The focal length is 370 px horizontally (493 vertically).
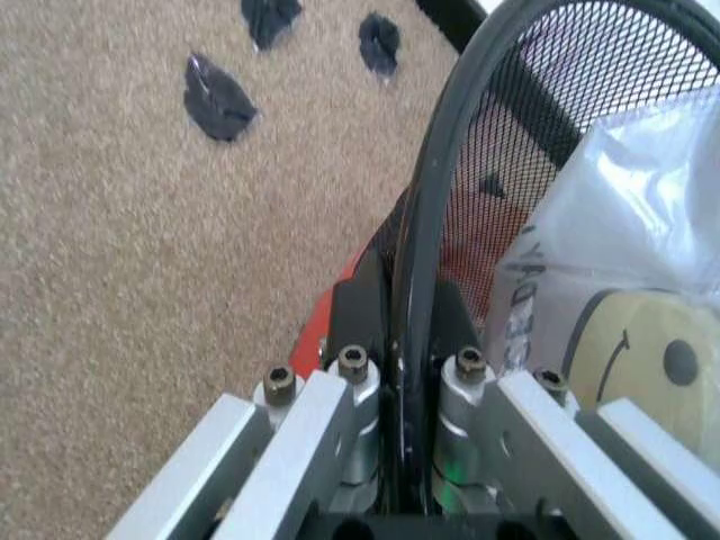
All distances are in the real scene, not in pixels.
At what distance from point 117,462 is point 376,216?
265mm

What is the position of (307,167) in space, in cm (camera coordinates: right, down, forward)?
(-4.7, -7.6, 34.8)

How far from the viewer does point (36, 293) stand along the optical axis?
245 mm

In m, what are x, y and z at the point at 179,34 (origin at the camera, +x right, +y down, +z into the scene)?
(-0.151, -0.152, 0.308)

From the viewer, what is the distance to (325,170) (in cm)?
35.6

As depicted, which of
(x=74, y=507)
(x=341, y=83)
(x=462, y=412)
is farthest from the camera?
(x=341, y=83)

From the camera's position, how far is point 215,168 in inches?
12.14

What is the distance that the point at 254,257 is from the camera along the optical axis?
314 millimetres

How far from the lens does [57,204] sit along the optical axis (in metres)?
0.256

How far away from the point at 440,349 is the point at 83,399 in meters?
0.266

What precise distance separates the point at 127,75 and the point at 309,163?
0.508 ft

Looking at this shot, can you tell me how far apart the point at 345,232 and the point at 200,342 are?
150 mm

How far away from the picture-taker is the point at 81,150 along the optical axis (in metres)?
0.265

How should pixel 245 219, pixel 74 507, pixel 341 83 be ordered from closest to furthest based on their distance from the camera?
1. pixel 74 507
2. pixel 245 219
3. pixel 341 83

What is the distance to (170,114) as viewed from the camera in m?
0.296

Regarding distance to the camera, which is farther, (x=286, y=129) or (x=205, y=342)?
(x=286, y=129)

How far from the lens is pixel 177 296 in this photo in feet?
0.932

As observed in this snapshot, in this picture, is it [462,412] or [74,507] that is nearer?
[462,412]

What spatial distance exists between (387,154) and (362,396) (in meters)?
0.330

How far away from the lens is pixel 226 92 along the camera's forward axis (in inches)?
12.61

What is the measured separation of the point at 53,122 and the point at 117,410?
0.161 metres

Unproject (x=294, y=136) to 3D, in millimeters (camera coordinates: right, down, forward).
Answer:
(-60, -97, 346)

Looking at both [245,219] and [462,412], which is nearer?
[462,412]
